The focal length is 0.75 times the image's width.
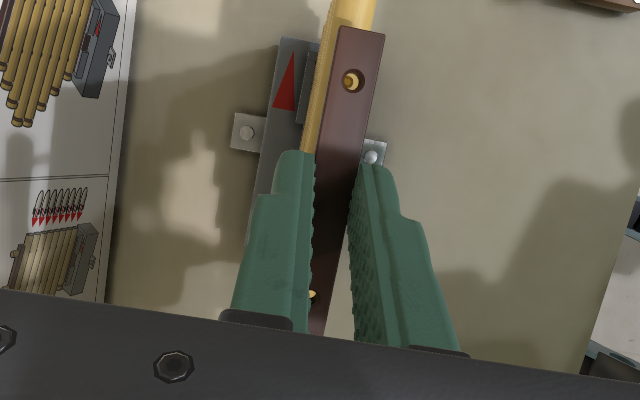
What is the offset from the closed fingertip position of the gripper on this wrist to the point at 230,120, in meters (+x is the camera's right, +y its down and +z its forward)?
(-0.063, -0.048, 0.167)

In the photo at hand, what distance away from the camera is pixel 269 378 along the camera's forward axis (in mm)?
59

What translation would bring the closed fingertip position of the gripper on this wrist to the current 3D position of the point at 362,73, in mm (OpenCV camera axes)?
(9, -33, -10)

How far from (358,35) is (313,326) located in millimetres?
92

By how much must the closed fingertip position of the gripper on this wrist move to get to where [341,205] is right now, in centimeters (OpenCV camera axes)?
(0.3, 0.7, -0.2)

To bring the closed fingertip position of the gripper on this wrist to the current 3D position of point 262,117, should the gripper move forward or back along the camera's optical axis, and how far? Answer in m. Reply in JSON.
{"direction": "forward", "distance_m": 0.164}

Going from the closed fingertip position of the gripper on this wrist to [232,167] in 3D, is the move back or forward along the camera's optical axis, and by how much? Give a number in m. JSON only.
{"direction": "forward", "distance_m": 0.173}

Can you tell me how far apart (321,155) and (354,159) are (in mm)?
10

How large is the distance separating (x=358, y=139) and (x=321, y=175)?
1.6 centimetres

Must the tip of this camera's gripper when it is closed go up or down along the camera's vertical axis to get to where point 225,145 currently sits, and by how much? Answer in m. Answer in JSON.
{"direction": "up", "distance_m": 0.032}

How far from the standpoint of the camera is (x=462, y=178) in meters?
0.34

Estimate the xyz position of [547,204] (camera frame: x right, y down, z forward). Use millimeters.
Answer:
(162, 3, 343)

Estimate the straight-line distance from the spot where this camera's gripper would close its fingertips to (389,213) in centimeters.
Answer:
3.4

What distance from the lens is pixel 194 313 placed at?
34.5 centimetres

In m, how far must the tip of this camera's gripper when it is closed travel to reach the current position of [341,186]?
0.005

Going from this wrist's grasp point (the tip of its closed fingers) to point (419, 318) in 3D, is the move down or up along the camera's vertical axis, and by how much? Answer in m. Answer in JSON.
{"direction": "down", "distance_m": 0.027}

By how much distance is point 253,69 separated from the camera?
1.029 ft

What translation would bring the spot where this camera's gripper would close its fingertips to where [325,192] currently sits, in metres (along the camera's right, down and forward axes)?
(-0.002, 0.002, -0.003)

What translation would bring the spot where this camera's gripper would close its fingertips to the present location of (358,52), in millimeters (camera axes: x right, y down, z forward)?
(8, -39, -11)

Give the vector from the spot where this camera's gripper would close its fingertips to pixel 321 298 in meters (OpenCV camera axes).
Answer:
(-0.003, 0.037, 0.004)
